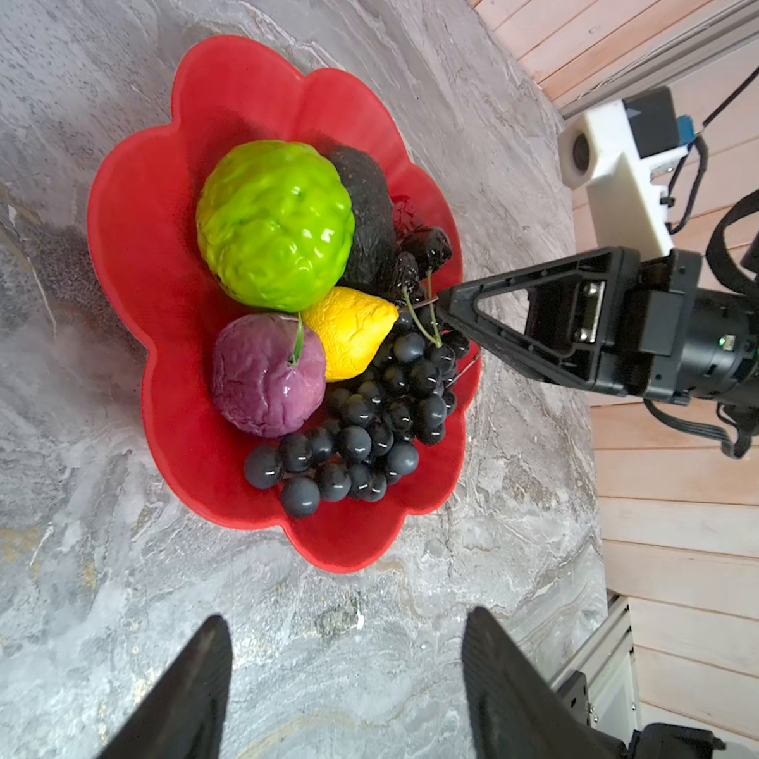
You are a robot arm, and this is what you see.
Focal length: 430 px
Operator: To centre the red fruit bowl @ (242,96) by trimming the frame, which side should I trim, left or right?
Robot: Right
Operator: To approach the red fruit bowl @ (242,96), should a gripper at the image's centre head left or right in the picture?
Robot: Left
